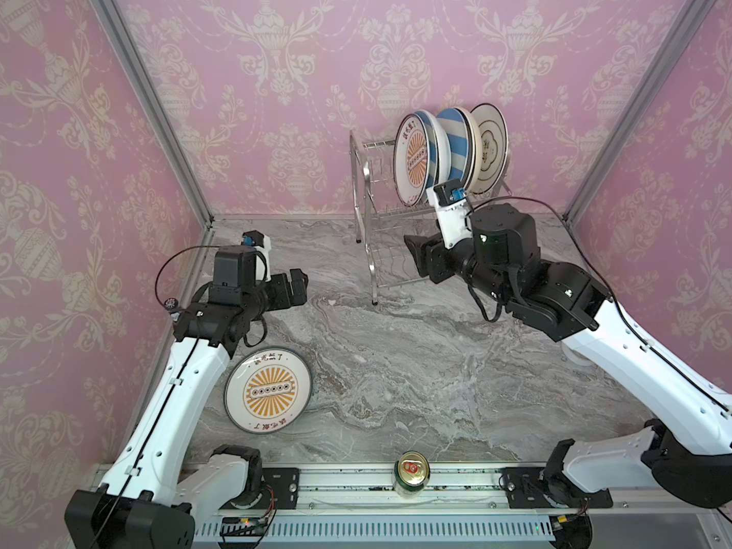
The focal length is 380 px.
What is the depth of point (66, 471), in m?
0.706
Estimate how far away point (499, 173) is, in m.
0.861
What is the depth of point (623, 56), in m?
0.874
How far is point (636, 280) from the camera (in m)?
0.985
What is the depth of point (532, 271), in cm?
46.6
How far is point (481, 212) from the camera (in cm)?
46.7
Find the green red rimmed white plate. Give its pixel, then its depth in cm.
(479, 150), 77.2 cm
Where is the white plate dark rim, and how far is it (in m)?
(494, 134), 0.838 m
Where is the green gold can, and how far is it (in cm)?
(412, 473), 67.7 cm
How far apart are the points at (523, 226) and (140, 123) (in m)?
0.940
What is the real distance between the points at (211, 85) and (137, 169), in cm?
27.6
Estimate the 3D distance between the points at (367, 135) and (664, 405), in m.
0.859
